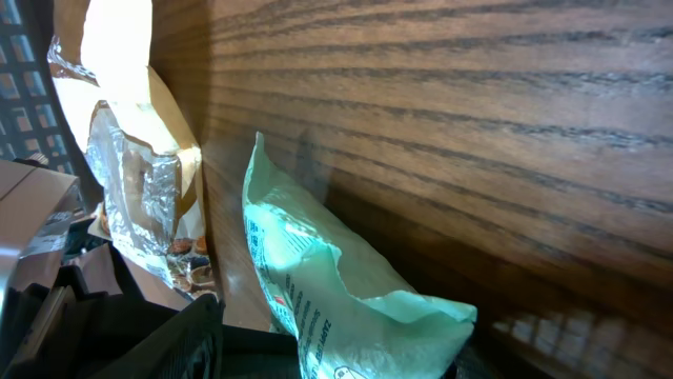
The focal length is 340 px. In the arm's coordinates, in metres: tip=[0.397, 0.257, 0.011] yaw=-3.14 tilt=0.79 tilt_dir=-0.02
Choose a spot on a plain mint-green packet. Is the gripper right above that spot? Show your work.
Plain mint-green packet: at (374, 331)
Going straight down, the gripper lands at: (383, 277)
Gap right in the image ≈ 0.021 m (measured parallel to the ground, though from here the point appears left of the landing spot)
Gap up in the image ≈ 0.015 m (measured parallel to the ground, though from here the point appears below the landing spot)
Image right, in the arm's axes = (cos(yaw), sin(yaw)) = (cos(-3.14), sin(-3.14)) = (-1.000, -0.002)
Image up, in the arm's axes = (-sin(yaw), cos(yaw)) = (0.002, -1.000)
Move = gap right · image right + gap up · image up = 0.021 · (-1.000, -0.002) + 0.015 · (0.002, -1.000) = (-0.021, -0.015) m
Target = tip + move = (0.397, 0.257) + (-0.021, -0.015) = (0.376, 0.242) m
Length of the move = √((-0.021)² + (-0.015)²) = 0.026 m
Lined up (within 0.02 m)? 0.026 ≥ 0.02, so no
